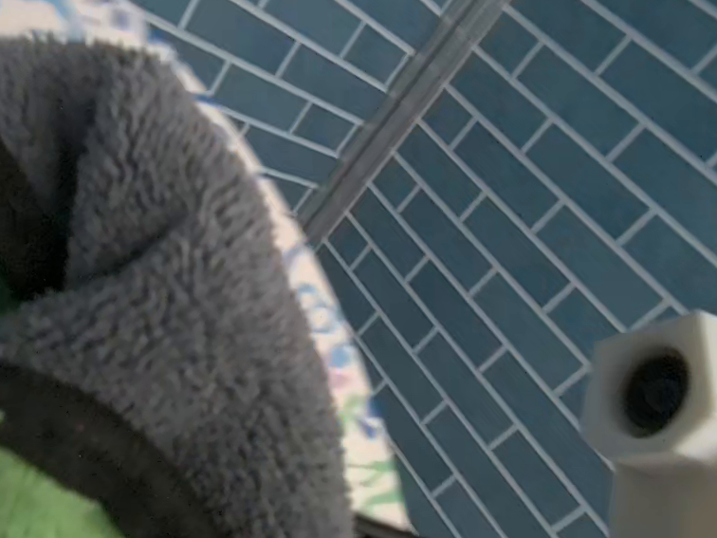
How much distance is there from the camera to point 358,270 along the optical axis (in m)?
0.757

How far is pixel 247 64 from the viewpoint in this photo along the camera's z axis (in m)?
0.575

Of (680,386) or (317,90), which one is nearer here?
(680,386)

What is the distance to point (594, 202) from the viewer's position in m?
0.654

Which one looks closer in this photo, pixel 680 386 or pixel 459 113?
pixel 680 386

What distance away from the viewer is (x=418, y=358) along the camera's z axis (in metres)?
0.717

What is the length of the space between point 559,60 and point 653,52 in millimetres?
75

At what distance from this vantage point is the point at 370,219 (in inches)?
29.74

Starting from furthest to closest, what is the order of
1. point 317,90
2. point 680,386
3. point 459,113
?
point 459,113 > point 317,90 > point 680,386

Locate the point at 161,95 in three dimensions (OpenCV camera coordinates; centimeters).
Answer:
(-2.3, -1.9, 7.4)

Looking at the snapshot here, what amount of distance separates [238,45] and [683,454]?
0.486m

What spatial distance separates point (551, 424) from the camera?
651mm

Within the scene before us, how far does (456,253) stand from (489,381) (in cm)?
12.8

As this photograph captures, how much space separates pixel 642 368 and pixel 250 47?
47.3 centimetres

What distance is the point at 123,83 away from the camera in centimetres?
7.3

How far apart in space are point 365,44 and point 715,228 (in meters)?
0.334

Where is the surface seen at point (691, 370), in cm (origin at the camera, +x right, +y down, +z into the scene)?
(7.0, 2.2, 15.8)

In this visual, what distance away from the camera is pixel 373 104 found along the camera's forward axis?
72.8 centimetres

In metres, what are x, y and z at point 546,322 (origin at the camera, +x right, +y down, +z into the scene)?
(0.171, 0.054, 0.663)

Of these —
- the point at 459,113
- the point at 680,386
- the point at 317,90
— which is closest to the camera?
the point at 680,386

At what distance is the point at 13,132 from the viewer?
0.233 feet
